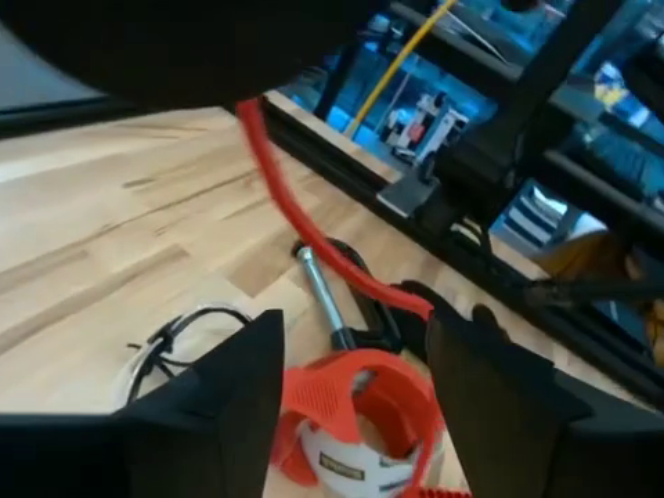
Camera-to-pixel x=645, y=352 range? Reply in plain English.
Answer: Seen from the camera, pixel x=645, y=352 lies at a depth of 61.9 cm.
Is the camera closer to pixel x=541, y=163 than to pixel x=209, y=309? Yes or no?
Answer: No
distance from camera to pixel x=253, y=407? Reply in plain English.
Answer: From the viewpoint of this photo, pixel x=253, y=407 is 7.3 cm away.
